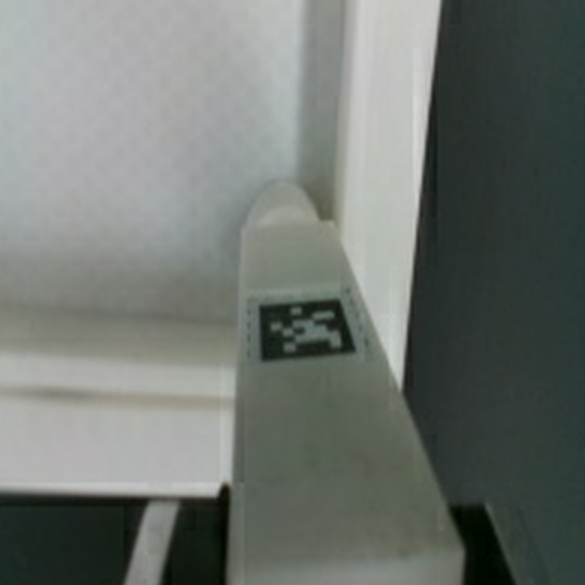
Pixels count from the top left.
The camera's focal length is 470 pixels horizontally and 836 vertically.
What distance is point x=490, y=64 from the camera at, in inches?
7.5 inches
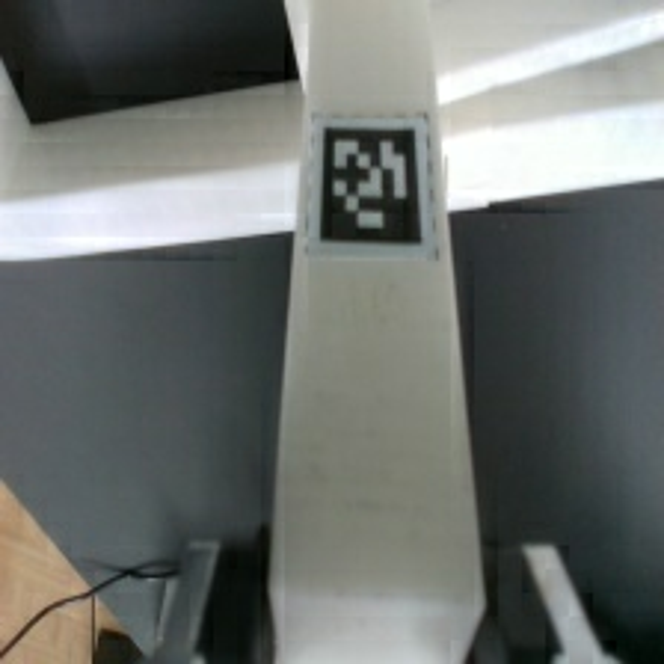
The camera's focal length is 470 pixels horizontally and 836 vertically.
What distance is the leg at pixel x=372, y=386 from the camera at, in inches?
3.0 inches
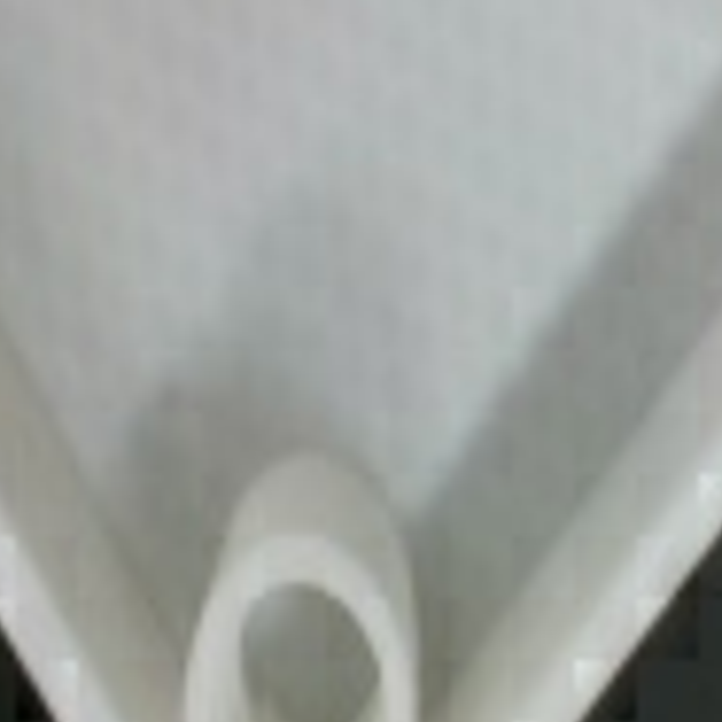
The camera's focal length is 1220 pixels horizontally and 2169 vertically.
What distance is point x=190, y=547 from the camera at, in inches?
7.8 inches
